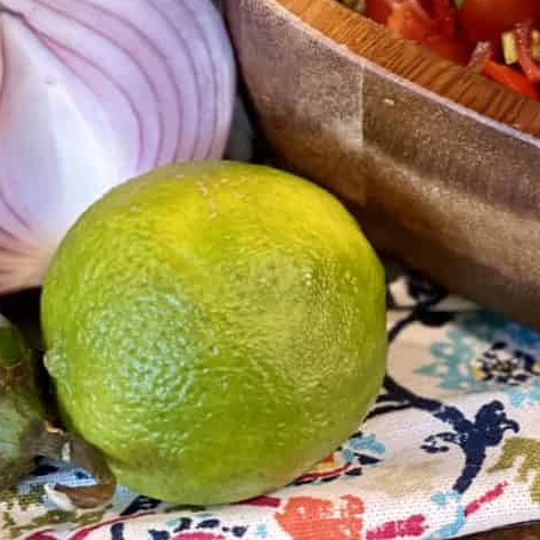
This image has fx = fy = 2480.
The estimated width of the green lime located at (214, 329) is 0.057m.
